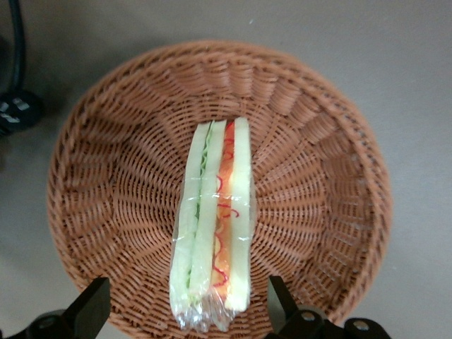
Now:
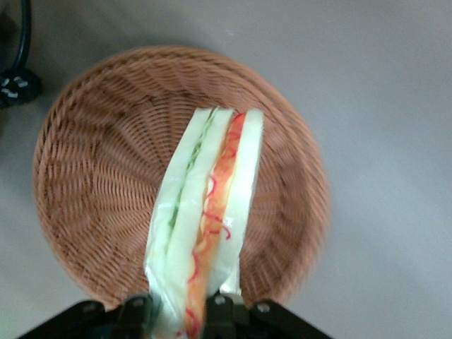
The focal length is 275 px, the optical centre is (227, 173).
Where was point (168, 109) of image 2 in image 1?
[191, 113]
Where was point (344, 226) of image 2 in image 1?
[394, 216]
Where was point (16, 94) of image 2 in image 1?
[17, 119]
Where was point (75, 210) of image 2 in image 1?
[98, 239]
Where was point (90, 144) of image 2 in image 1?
[106, 164]
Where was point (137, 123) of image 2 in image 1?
[157, 133]
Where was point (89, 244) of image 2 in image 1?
[118, 274]
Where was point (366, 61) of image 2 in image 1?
[403, 34]
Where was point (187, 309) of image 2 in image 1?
moved
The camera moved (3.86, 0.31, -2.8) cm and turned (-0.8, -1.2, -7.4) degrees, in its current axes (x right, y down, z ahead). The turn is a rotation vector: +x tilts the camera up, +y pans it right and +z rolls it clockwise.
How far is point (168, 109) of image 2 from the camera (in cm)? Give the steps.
In image 1: (191, 113)
Lens distortion: small
Without the rotation = (191, 113) rotated by (0.8, 1.2, 7.4) degrees = (205, 105)
Disparity in x = 205 - 168 = 37 px
Pixels from centre = 205 - 227 = -22 px
Depth = (focal length * move right - pixels from centre * move ahead) / disparity = (275 * 3.86 - (-22) * (-2.8)) / 37 = (1061.5 - 61.6) / 37 = 999.9 / 37 = 27.0 cm
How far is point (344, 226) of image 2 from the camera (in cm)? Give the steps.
In image 1: (394, 216)
Lens distortion: small
Without the rotation = (394, 216) rotated by (0.8, 1.2, 7.4) degrees = (395, 234)
Disparity in x = 395 - 344 = 51 px
Pixels from centre = 395 - 227 = 168 px
Depth = (focal length * move right - pixels from centre * move ahead) / disparity = (275 * 3.86 - 168 * (-2.8)) / 51 = (1061.5 - (-470.4)) / 51 = 1531.9 / 51 = 30.0 cm
